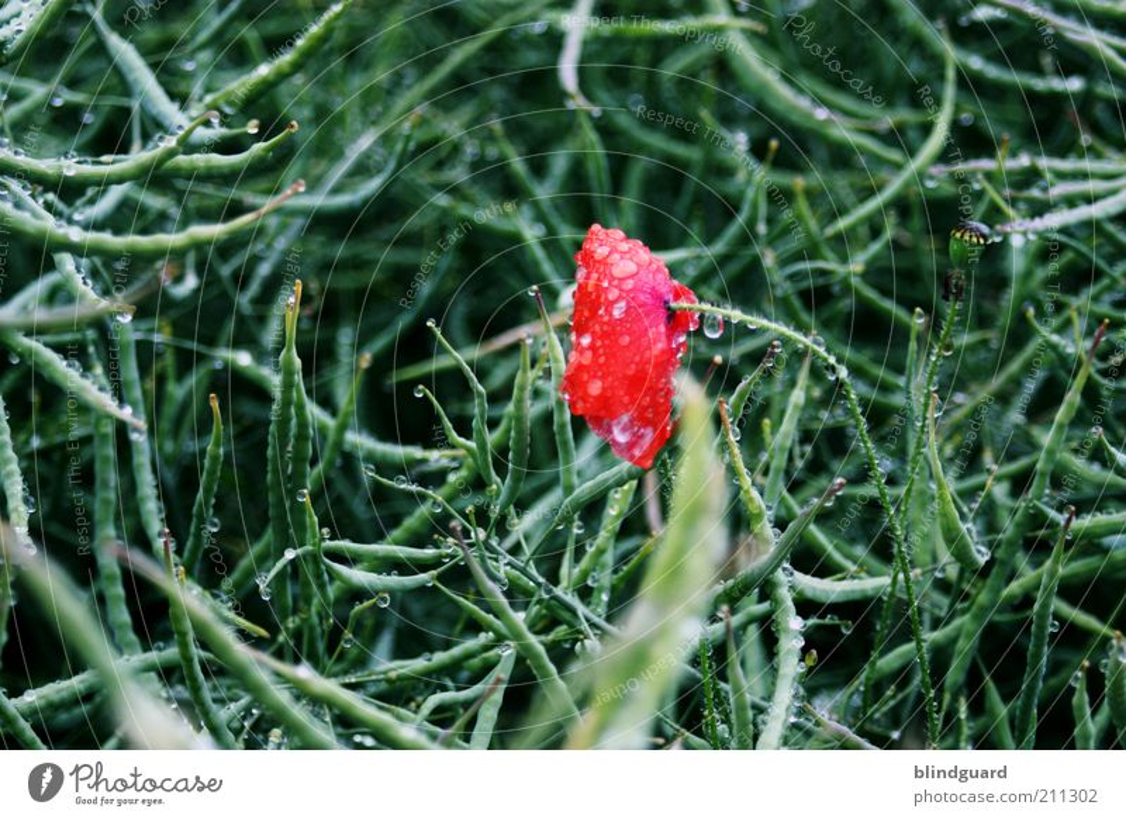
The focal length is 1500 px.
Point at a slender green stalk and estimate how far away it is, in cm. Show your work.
Location: (871, 473)
Edge pixels: (774, 321), (935, 743)
Span in the image = √((935 - 774)² + (743 - 321)²) = 452 px
Physical span ≈ 11.2 cm
Depth = focal length · physical span / span in the image = 1500 · 11.2 / 452 = 37.2 cm
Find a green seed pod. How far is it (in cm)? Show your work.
Location: (949, 508)
Edge pixels: (931, 394), (970, 570)
Span in the image = √((970 - 931)² + (570 - 394)²) = 180 px
Physical span ≈ 4.7 cm
Depth = focal length · physical span / span in the image = 1500 · 4.7 / 180 = 39.2 cm
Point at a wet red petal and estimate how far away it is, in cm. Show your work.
Location: (625, 344)
Edge pixels: (620, 231), (631, 462)
Span in the image = √((631 - 620)² + (462 - 231)²) = 231 px
Physical span ≈ 5.8 cm
Depth = focal length · physical span / span in the image = 1500 · 5.8 / 231 = 37.7 cm
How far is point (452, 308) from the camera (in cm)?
50.3
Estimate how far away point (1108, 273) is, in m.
0.45
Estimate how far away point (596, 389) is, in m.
0.38
